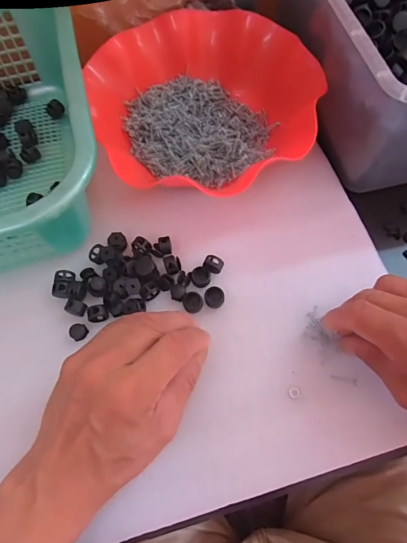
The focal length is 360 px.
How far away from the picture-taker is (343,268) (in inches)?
12.79

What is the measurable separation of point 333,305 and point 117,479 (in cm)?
20.8

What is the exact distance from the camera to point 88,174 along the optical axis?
25.3 cm

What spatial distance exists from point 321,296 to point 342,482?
0.752ft

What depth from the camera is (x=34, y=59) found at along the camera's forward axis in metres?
0.408

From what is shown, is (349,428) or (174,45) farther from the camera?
(174,45)

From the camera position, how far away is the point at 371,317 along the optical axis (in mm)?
234

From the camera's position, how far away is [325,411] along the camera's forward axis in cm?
27.8

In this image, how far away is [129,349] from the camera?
0.220 m

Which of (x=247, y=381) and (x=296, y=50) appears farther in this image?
(x=296, y=50)

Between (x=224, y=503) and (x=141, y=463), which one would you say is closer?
(x=141, y=463)

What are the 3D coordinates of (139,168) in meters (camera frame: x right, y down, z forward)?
(-0.061, -0.098, 0.344)

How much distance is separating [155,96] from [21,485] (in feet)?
1.168

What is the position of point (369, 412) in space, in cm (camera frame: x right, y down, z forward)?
(12.5, 10.5, 27.3)

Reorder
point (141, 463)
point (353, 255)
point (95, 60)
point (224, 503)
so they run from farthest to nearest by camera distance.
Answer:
point (95, 60), point (353, 255), point (224, 503), point (141, 463)

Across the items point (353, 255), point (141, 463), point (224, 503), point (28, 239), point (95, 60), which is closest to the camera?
point (141, 463)

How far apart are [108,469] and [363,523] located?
0.301m

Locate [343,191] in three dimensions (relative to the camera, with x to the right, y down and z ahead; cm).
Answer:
(13.8, -7.9, 35.5)

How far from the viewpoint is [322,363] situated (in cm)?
29.1

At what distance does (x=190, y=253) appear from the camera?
33.6 centimetres

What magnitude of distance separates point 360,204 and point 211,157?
156mm

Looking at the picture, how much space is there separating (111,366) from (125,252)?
0.477ft

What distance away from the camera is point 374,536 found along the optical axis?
0.359 meters
